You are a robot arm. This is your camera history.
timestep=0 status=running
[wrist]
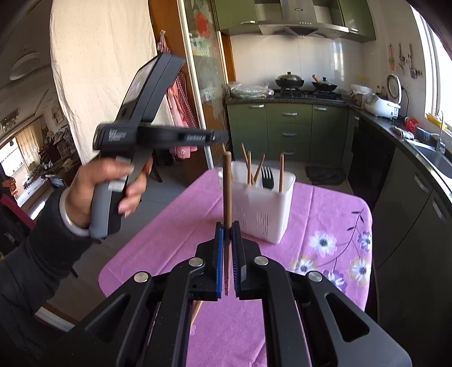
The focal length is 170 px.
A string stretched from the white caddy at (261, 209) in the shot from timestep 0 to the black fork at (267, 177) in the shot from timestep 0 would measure 7 centimetres.
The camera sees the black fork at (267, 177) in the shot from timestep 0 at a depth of 34 centimetres.
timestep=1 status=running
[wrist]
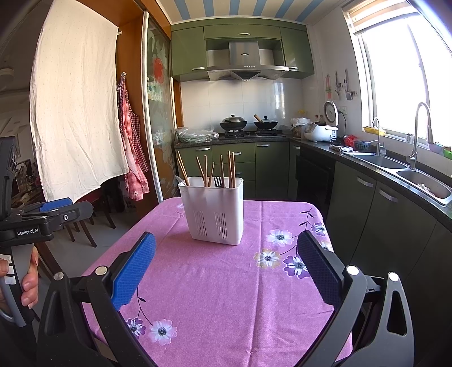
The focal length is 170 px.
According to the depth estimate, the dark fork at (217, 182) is 42 centimetres from the camera.
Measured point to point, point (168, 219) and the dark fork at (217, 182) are 25 centimetres apart.
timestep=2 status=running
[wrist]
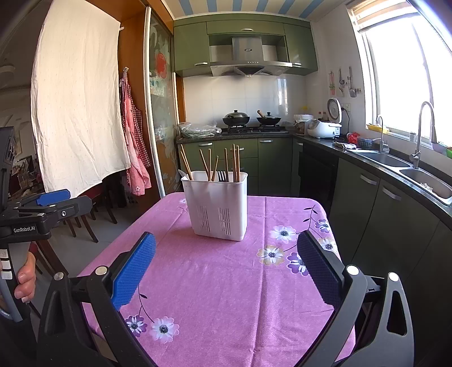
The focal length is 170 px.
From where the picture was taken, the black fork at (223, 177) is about 41 centimetres away.
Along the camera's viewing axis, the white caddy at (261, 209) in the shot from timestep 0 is 32 centimetres out.
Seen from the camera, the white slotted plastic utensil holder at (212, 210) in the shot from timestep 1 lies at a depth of 39 centimetres.
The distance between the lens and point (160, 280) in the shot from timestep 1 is 31 centimetres.
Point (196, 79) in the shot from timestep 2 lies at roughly 201 centimetres from the camera.
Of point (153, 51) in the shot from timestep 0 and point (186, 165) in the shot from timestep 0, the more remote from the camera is point (186, 165) in the shot from timestep 0.
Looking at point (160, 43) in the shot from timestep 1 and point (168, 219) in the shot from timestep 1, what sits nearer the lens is point (168, 219) in the shot from timestep 1.
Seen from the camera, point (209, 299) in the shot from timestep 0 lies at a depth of 7 centimetres.
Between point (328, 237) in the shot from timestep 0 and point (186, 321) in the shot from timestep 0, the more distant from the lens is point (328, 237) in the shot from timestep 0.
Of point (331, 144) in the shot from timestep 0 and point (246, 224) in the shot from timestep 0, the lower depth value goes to point (246, 224) in the shot from timestep 0.
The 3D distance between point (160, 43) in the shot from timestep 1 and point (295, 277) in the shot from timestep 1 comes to 212 centimetres.
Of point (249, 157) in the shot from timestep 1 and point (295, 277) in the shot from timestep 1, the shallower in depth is point (295, 277) in the shot from timestep 1.
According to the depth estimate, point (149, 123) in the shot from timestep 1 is 119 centimetres from the camera.
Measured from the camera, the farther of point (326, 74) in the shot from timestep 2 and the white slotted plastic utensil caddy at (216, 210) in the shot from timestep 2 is point (326, 74) in the shot from timestep 2.
